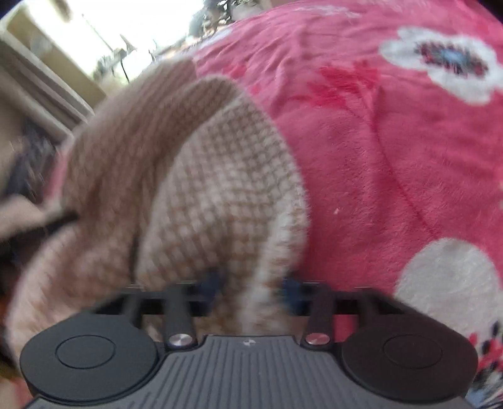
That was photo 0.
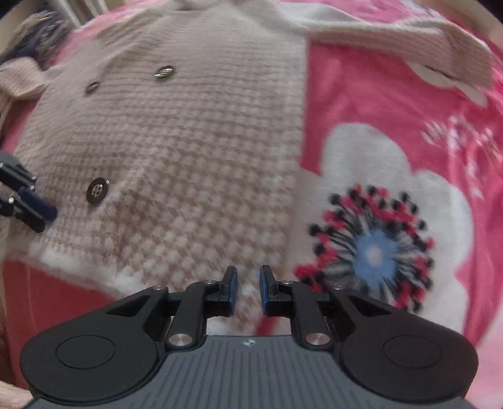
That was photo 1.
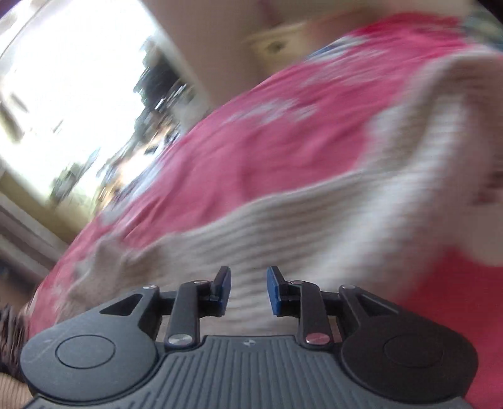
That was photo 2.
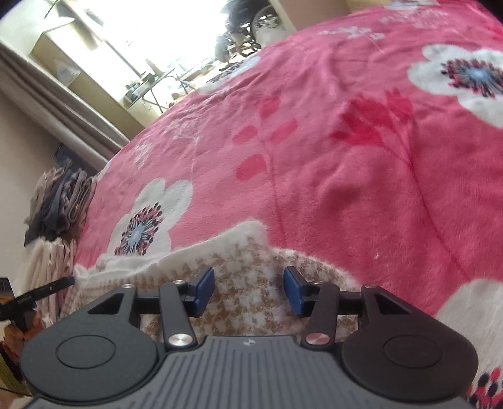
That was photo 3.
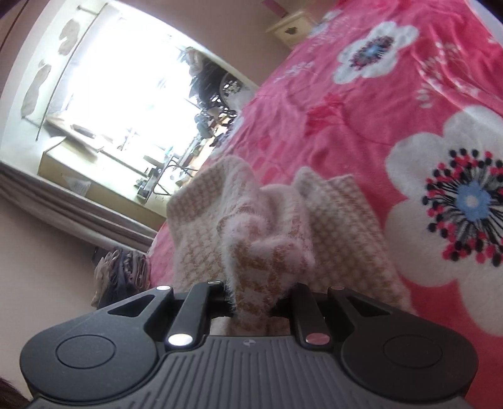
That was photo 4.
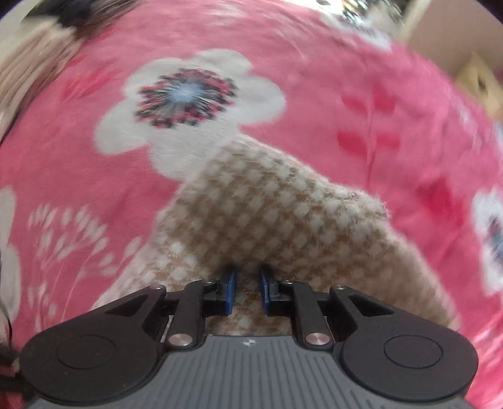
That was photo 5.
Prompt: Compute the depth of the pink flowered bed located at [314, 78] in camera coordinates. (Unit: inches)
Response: 12.5 inches

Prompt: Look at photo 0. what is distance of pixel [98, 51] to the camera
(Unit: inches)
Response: 60.3 inches

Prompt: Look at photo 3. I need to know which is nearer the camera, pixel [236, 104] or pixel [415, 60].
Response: pixel [415, 60]

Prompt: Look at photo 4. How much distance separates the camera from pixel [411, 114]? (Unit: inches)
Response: 10.1 inches

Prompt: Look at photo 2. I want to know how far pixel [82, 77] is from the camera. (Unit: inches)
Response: 76.4 inches

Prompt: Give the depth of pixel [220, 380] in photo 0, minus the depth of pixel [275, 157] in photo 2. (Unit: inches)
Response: -9.7 inches

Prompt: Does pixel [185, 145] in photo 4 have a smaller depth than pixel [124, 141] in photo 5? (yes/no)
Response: no

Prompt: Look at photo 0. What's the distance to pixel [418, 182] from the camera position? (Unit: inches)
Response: 5.7 inches

